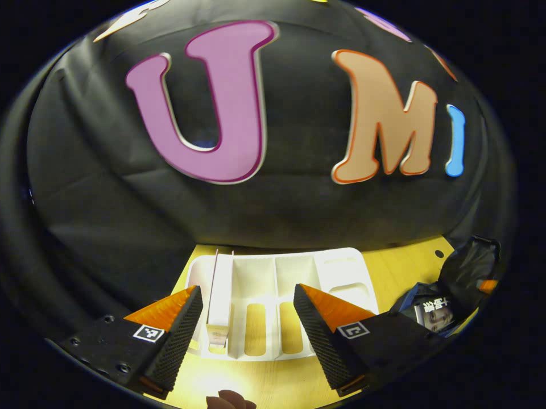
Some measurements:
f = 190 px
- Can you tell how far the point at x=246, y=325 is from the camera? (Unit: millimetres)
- I'd say 358 millimetres.
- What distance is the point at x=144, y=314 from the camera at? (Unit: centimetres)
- Approximately 7.1 centimetres.
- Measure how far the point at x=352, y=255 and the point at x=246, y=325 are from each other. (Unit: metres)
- It comes to 0.317 metres.
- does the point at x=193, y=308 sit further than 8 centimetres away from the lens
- yes
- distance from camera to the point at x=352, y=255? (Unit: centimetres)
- 36.6 centimetres or so.
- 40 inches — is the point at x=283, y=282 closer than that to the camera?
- yes
